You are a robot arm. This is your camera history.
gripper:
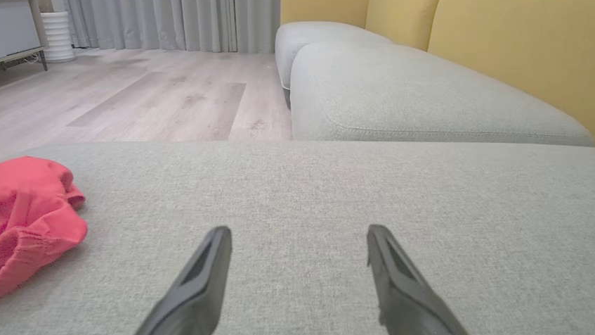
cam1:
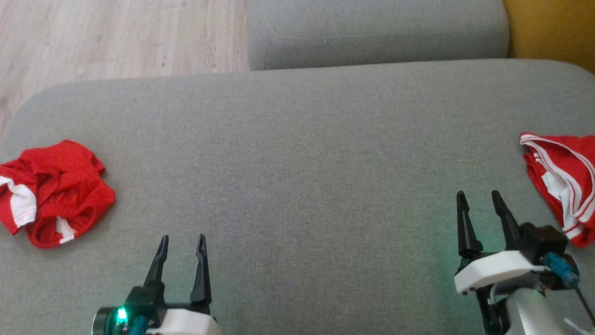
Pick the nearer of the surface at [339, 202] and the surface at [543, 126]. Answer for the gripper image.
The surface at [339, 202]
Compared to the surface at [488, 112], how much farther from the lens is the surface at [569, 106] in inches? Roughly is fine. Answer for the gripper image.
~5 inches
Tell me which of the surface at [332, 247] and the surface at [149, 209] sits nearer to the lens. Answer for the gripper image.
The surface at [332, 247]
